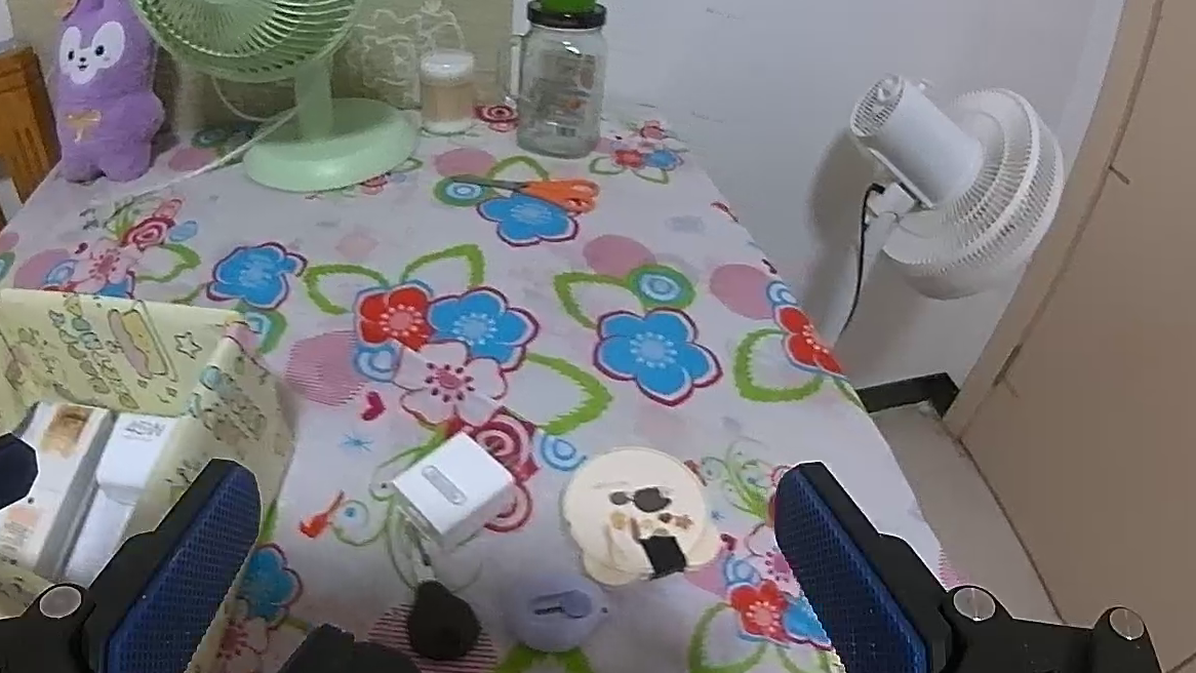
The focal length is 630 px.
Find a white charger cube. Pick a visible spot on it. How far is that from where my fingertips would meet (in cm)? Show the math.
Where the fingertips would meet: pixel (520, 462), depth ≈ 12.9 cm
White charger cube: pixel (460, 485), depth ≈ 28.3 cm
Forward = object depth - fingertip depth = 28.3 - 12.9 = 15.4 cm
Right of the fingertips ≈ -2.7 cm
Down from the fingertips ≈ 5.5 cm
Distance = √(forward² + right² + down²) = √(15.4² + (-2.7)² + 5.5²) = 16.6 cm
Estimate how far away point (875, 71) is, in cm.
72.5
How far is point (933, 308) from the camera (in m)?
1.053
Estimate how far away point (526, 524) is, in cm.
29.4
